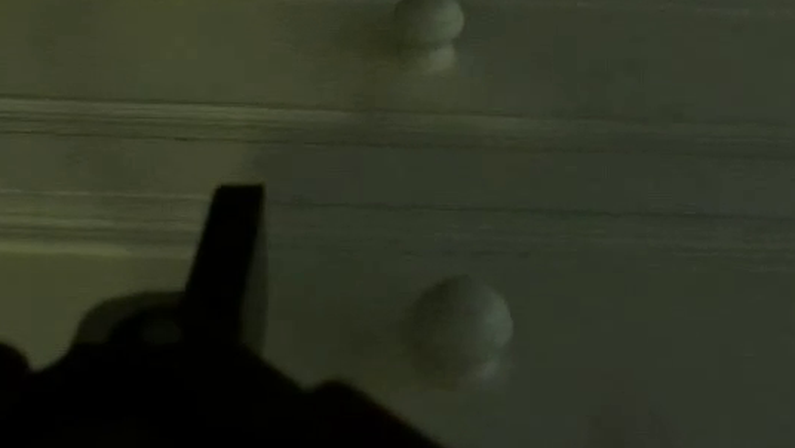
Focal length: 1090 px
Seen from the camera, the round pale knob at x=454, y=334 lies at a depth of 8 in.
